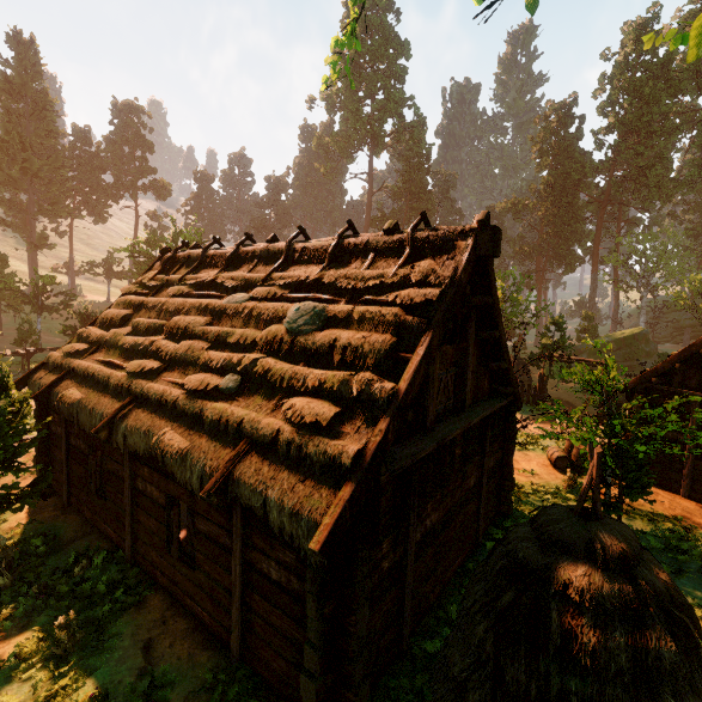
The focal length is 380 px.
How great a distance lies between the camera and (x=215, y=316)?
970 cm

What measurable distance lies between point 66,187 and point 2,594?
6232 cm

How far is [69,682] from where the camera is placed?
644 centimetres

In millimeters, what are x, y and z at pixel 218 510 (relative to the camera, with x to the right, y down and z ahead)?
(-2319, 2781, 6844)

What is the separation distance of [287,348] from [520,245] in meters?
60.1

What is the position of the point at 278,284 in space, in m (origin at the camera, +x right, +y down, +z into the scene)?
(-1.74, -1.62, 9.18)

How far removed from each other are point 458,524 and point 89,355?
438 inches

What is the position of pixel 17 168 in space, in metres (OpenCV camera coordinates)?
(-41.23, -22.72, 47.54)

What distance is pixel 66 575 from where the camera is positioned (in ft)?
30.1

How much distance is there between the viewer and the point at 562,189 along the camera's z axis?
53.3m

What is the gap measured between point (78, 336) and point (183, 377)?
683 centimetres

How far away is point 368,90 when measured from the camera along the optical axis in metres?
57.9

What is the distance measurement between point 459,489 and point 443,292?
4.64 metres

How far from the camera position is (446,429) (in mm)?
7700

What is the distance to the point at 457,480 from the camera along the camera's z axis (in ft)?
27.6

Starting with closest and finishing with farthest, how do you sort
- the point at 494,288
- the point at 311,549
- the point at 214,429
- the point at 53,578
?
the point at 311,549 → the point at 214,429 → the point at 494,288 → the point at 53,578

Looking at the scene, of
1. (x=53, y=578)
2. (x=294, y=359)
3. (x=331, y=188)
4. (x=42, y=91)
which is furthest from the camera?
(x=331, y=188)

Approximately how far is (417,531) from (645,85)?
63081mm

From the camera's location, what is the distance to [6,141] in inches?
1876

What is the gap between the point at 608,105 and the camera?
49.1 meters

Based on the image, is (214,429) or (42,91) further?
(42,91)

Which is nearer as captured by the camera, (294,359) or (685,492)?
(294,359)

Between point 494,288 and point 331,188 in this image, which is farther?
point 331,188
